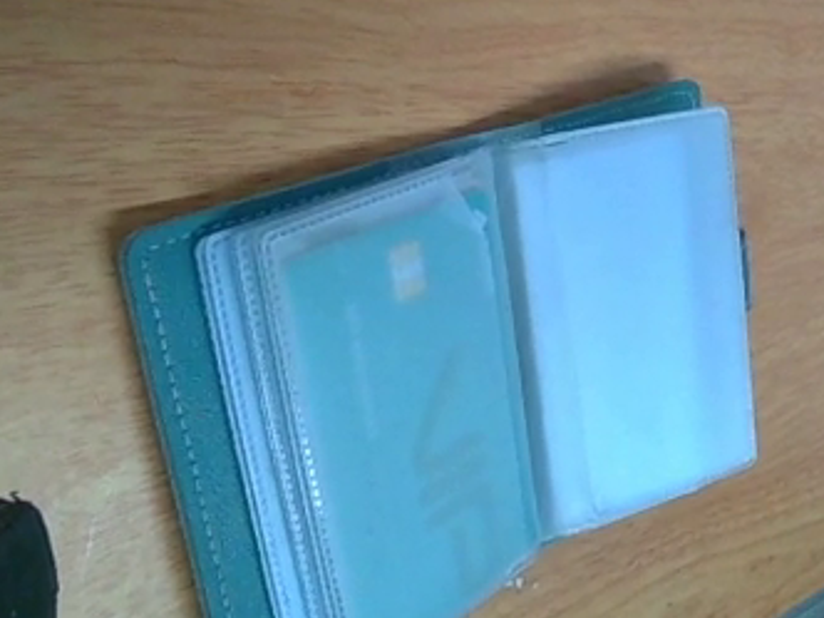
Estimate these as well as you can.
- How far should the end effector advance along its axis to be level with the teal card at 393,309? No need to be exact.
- 0.09m
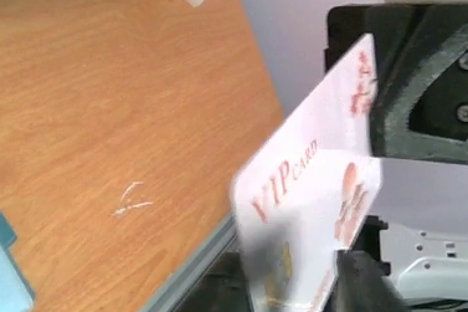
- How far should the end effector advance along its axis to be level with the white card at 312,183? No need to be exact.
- 0.02m
